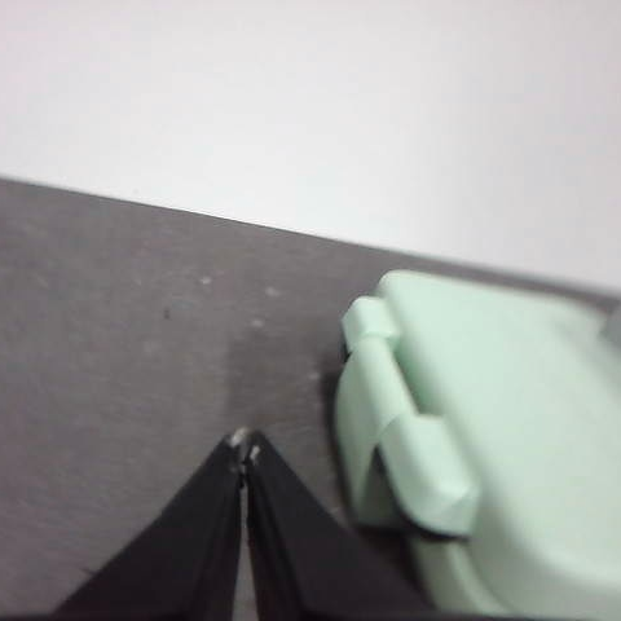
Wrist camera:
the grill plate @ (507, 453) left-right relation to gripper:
right
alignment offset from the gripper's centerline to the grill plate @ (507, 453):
4.3 in to the right; 2.8 in down
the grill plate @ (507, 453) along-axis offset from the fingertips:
4.1 in
